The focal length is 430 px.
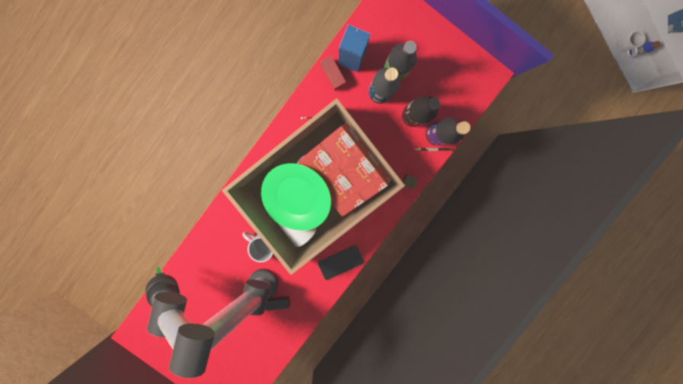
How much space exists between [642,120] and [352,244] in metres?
0.876

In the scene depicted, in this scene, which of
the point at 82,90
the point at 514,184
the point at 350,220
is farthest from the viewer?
the point at 82,90

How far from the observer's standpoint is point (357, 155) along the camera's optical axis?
1.162 m

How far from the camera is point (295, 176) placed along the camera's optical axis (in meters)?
1.206

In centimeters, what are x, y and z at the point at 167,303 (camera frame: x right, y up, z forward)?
(-39.9, -25.6, 98.0)

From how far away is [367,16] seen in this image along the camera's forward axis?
1.346 metres

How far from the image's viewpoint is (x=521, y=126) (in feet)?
6.972

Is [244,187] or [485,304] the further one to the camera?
[244,187]

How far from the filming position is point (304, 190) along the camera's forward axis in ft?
3.995

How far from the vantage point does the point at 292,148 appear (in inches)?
54.17

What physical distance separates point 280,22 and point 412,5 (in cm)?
92.9

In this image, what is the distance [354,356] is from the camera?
180.7 cm

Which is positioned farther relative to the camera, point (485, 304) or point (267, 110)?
point (267, 110)

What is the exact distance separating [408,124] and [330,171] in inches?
12.52

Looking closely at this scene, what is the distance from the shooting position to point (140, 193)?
7.028ft

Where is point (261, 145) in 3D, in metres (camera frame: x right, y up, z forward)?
(-0.256, 0.151, 1.378)

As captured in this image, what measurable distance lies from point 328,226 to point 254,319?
40.1 centimetres
